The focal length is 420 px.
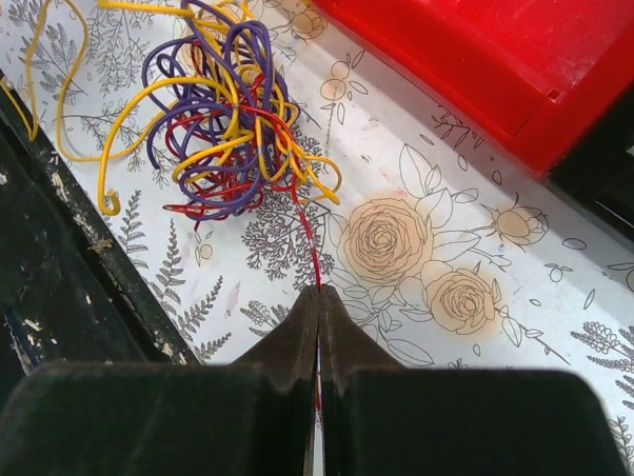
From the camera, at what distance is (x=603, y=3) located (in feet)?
0.538

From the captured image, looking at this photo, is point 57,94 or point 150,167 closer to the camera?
point 150,167

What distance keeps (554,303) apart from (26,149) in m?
0.315

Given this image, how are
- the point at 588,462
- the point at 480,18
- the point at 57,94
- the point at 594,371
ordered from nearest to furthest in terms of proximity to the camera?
the point at 588,462, the point at 594,371, the point at 480,18, the point at 57,94

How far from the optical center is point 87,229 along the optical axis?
0.255m

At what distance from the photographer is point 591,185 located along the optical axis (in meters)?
0.129

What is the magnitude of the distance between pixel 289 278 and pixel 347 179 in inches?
2.11

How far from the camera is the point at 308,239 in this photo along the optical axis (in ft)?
0.639

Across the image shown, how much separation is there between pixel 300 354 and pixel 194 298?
138mm

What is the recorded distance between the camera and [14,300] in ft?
0.826

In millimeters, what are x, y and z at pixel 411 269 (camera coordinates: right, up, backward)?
(41, -14, -179)

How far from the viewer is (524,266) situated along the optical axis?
0.165 metres

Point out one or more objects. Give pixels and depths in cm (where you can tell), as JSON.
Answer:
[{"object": "black edge strip", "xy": [50, 248], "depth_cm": 25.1}, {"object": "thin red strand", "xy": [313, 248]}, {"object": "red plastic bin", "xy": [493, 48], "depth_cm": 13.5}]

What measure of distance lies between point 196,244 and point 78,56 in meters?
0.150

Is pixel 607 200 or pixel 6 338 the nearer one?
pixel 607 200

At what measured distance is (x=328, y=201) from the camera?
194 mm

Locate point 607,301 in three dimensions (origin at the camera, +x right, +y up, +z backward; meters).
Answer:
(0.111, -0.024, -0.154)

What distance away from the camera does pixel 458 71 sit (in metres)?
0.145
